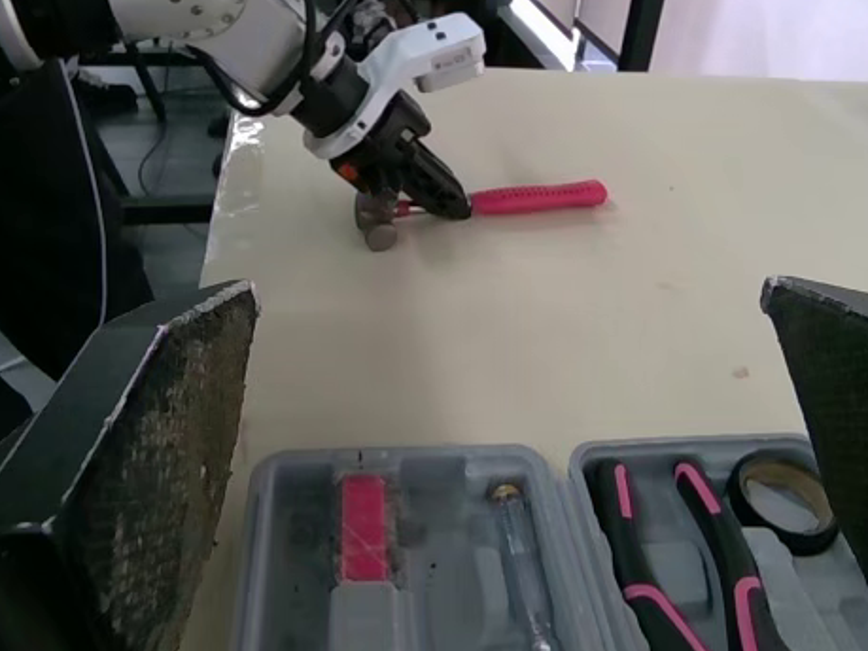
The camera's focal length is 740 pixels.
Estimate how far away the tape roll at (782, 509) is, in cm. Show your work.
Physical size ≈ 4.4 cm
Endpoints: (759, 450), (800, 554)
Size in pixels = sqrt((800 - 759)^2 + (554 - 450)^2) = 112 px
Distance from the camera = focal length * physical size / size in pixels = 740 * 4.4 / 112 = 29.1 cm
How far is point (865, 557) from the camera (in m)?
0.08
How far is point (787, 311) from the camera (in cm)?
9.5
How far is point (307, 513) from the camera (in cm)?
28.8
